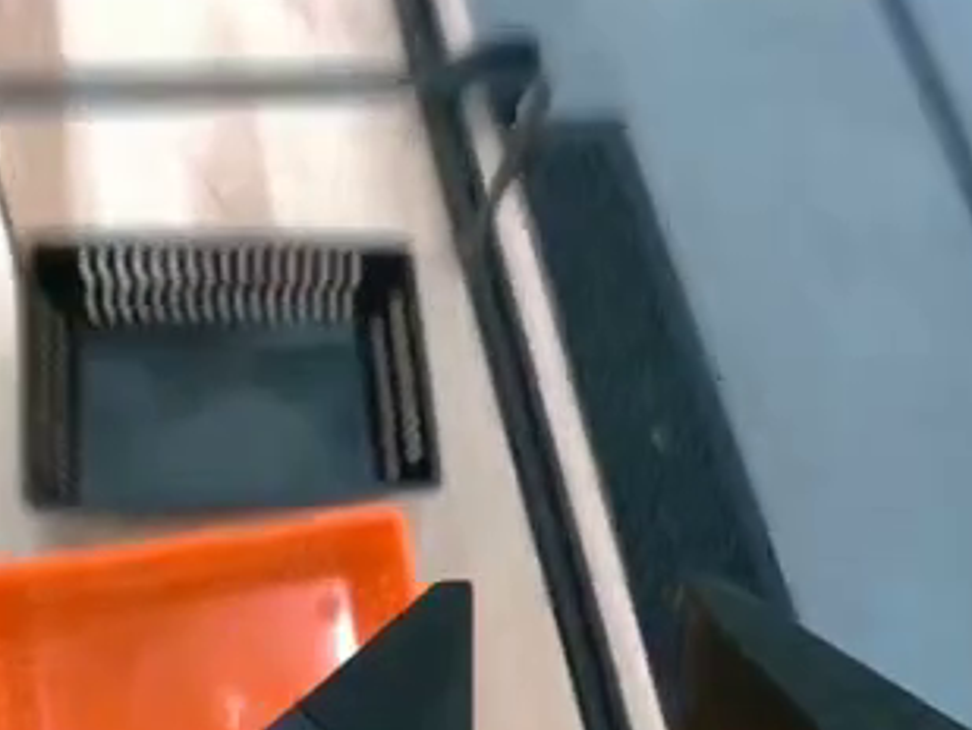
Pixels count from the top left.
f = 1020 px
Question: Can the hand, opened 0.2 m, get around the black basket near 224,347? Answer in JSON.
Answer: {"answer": true}

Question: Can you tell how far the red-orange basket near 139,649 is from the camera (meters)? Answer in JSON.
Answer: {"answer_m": 0.398}

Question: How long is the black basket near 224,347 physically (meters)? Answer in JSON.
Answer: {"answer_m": 0.161}

